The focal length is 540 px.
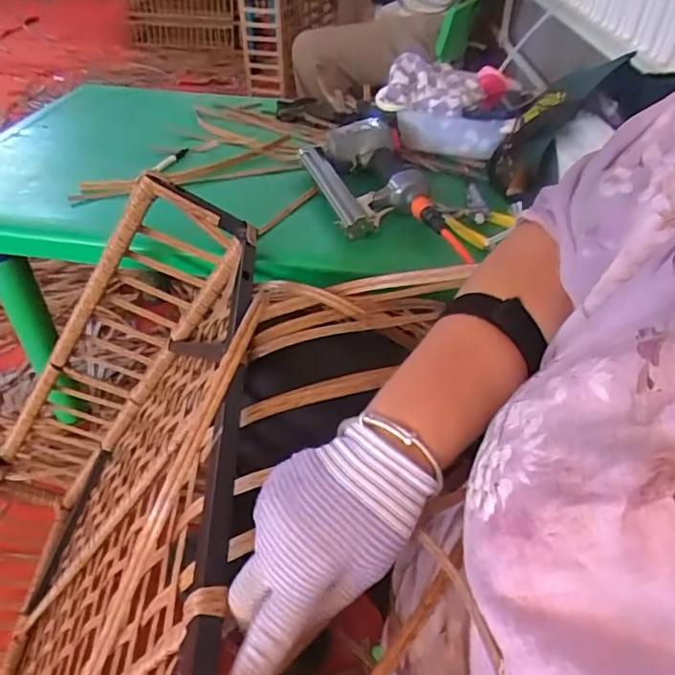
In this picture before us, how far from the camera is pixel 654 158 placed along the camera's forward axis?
27.6 centimetres

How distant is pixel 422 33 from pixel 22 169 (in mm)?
1059

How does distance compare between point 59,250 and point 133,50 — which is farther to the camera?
point 133,50

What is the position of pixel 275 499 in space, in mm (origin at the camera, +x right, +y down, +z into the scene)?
(-34, 90, 299)

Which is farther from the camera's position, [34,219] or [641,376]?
[34,219]

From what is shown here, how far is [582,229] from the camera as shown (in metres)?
0.317

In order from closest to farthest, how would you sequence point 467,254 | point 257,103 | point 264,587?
point 264,587 < point 467,254 < point 257,103

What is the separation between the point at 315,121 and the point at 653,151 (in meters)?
0.686

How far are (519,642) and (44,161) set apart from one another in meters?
0.892

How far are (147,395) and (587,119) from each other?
67.0 cm

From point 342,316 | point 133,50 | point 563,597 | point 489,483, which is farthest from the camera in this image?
point 133,50

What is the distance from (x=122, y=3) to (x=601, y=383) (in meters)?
2.407

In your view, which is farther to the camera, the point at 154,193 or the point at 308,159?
the point at 308,159

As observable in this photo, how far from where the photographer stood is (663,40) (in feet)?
3.346

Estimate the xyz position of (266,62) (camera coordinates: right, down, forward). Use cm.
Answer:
(-18.1, -70.0, 137.7)

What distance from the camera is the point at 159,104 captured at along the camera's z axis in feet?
3.193

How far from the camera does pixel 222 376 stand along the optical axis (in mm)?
408

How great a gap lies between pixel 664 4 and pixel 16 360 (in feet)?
4.854

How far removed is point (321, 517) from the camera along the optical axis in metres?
0.283

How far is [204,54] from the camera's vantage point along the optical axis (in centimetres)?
200.0

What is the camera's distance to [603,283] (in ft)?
0.928

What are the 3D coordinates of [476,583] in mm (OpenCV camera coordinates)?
(60, 106, 232)

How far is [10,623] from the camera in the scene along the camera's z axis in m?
0.780
